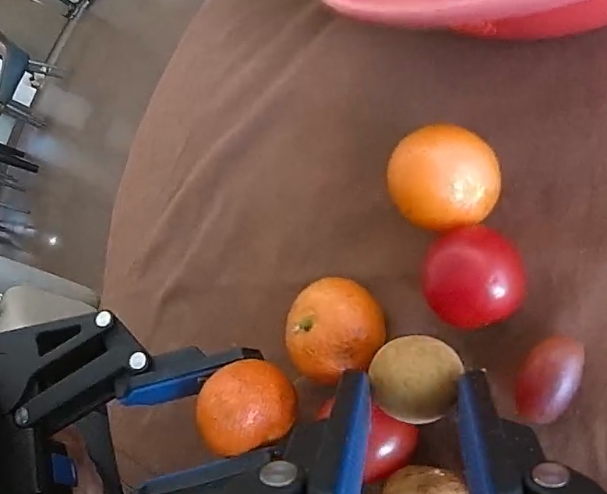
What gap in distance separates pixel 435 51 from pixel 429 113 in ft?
0.11

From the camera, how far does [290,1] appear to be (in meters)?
0.28

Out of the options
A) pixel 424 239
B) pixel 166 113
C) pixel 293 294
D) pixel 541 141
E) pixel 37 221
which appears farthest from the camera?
pixel 37 221

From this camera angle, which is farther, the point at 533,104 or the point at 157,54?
the point at 157,54

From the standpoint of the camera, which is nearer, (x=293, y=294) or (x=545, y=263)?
(x=545, y=263)

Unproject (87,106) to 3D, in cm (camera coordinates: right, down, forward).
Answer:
(-131.2, -81.2, 254.5)

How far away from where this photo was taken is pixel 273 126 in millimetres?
245

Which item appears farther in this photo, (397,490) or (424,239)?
(424,239)

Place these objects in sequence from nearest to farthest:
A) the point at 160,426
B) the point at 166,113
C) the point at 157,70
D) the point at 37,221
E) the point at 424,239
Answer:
the point at 424,239
the point at 160,426
the point at 166,113
the point at 157,70
the point at 37,221

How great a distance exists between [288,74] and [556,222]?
0.565ft

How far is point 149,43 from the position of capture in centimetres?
207.6

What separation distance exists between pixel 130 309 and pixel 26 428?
142 mm

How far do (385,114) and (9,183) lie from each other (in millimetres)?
4126

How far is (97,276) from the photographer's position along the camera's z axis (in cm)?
174.1

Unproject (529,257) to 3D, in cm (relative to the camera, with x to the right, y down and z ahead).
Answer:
(6.9, 0.3, 13.5)

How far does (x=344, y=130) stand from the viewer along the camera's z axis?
20.8cm

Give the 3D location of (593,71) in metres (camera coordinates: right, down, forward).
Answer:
(0.097, -0.063, 0.135)

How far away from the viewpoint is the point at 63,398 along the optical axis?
170 millimetres

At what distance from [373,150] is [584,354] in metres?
0.12

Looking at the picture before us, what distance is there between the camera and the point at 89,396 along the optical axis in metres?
0.17

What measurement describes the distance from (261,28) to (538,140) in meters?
0.21

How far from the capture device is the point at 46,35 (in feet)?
14.23

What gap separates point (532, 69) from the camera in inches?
6.00
